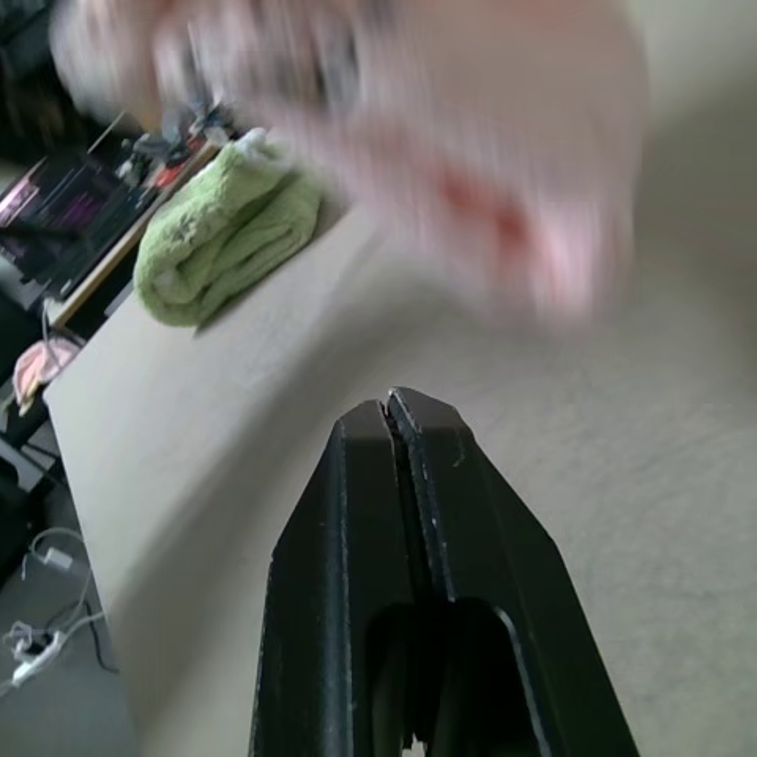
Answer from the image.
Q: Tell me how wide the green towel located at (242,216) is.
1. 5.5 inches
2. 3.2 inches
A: 1
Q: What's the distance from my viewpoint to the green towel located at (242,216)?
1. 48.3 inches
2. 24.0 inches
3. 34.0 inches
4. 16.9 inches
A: 4
